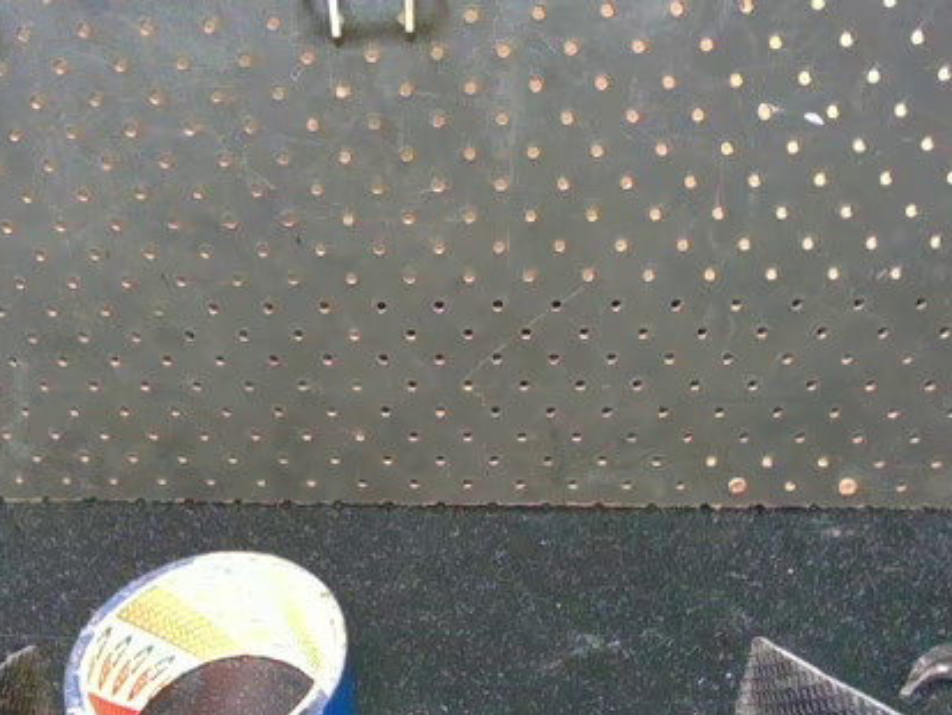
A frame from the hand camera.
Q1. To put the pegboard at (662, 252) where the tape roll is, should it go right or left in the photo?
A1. left

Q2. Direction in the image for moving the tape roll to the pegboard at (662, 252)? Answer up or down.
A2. up

